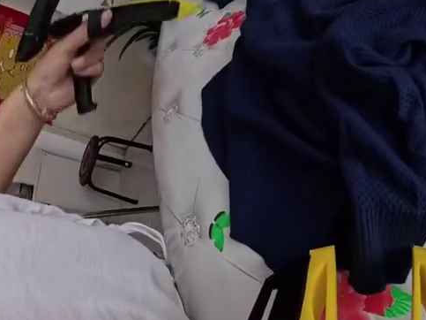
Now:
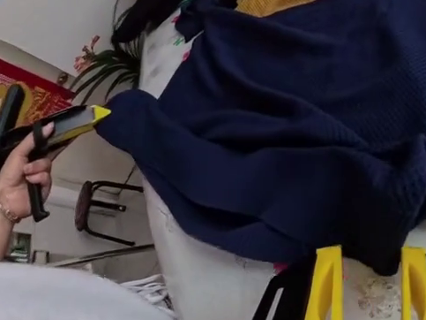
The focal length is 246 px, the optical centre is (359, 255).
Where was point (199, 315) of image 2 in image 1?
out of view
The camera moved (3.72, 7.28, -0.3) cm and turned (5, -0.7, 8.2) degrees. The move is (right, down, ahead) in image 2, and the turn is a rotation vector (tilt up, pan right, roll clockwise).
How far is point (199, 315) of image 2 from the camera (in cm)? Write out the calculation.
In image 1: out of view, so can't triangulate
Estimated depth ≈ 25.0 cm
